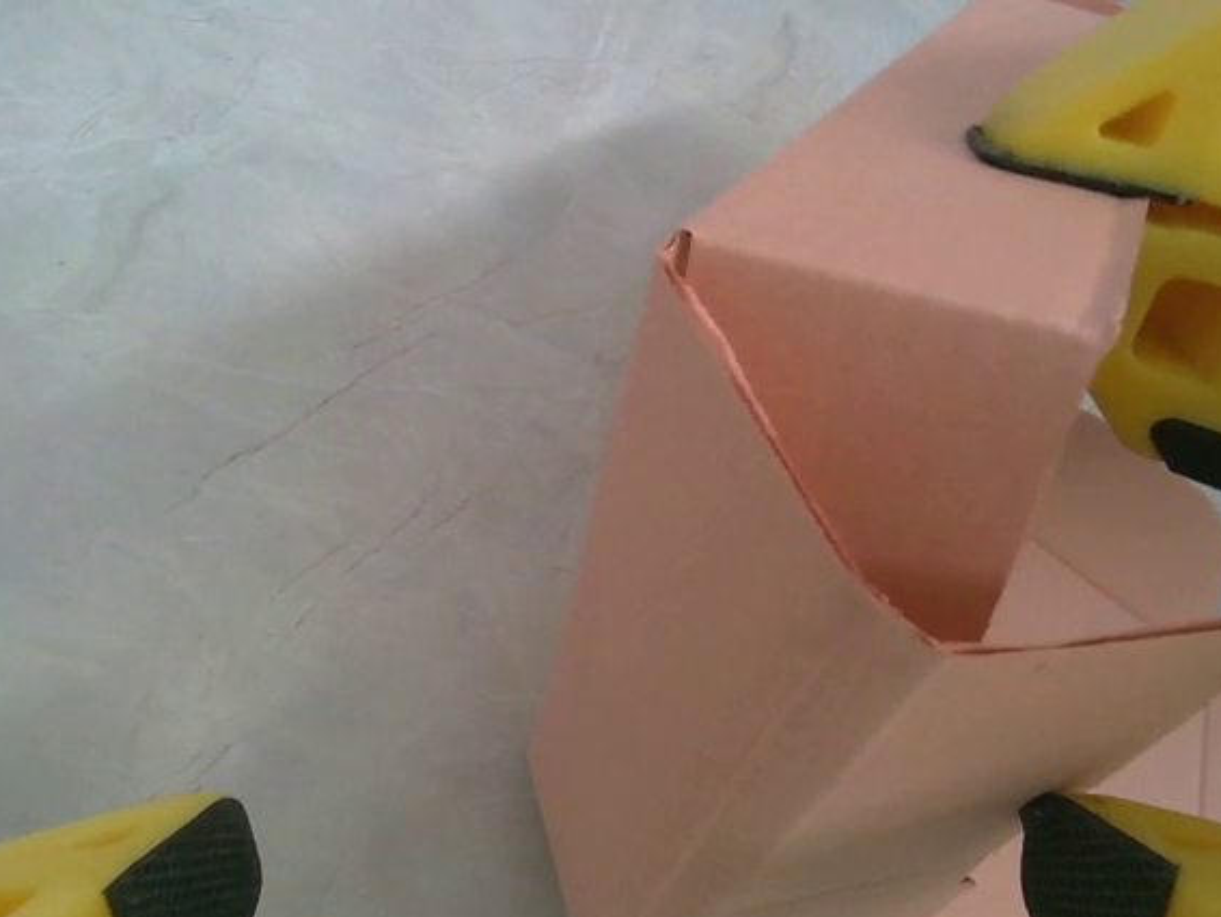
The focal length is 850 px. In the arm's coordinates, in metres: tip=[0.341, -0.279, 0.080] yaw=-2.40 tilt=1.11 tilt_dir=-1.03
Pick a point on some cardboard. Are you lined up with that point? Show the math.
Cardboard: pixel (788, 738)
Where the gripper would land if lowered vertically: (642, 841)
Gap right in the image ≈ 0.004 m
Gap up in the image ≈ 0.003 m
Image right, in the arm's axes = (cos(yaw), sin(yaw)) = (cos(-2.40), sin(-2.40)) = (-0.737, -0.675)
Image up, in the arm's axes = (-sin(yaw), cos(yaw)) = (0.675, -0.737)
Move = gap right * image right + gap up * image up = 0.004 * (-0.737, -0.675) + 0.003 * (0.675, -0.737) = (-0.001, -0.005) m
Target = tip + move = (0.341, -0.279) + (-0.001, -0.005) = (0.340, -0.284) m
Distance to move = sqrt((-0.001)^2 + (-0.005)^2) = 0.005 m
Lined up (within 0.02 m)? 0.005 < 0.02, so yes
